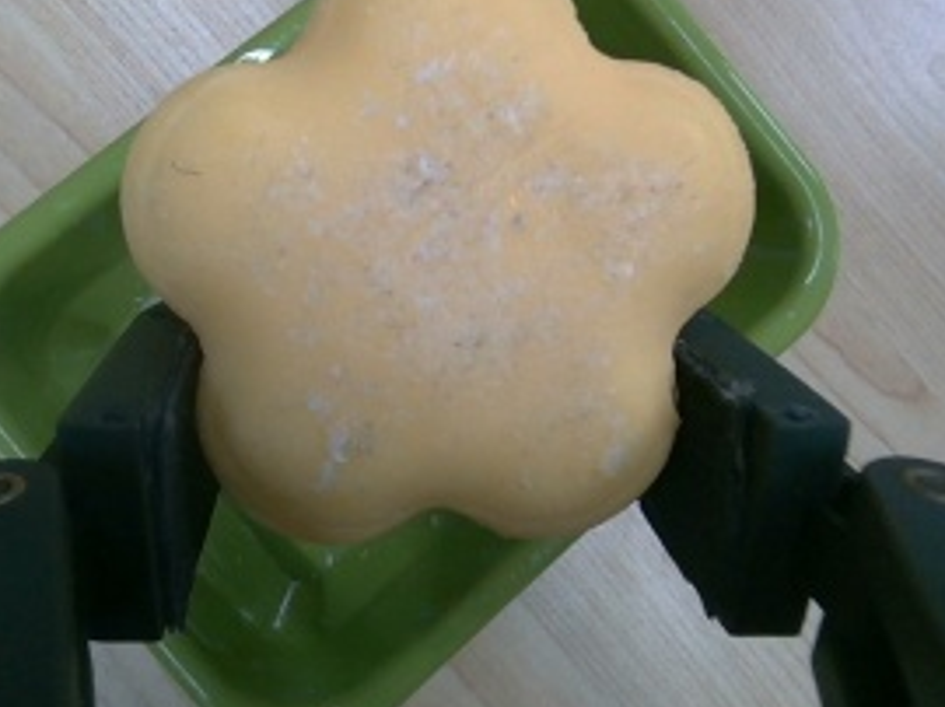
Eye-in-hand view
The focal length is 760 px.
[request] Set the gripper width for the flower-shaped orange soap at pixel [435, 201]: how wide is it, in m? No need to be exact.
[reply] 0.06
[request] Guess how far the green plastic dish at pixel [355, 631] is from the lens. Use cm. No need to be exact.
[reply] 12
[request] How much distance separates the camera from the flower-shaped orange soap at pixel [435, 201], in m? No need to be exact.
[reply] 0.07
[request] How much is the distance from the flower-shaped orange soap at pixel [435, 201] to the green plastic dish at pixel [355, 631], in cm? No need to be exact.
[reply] 8
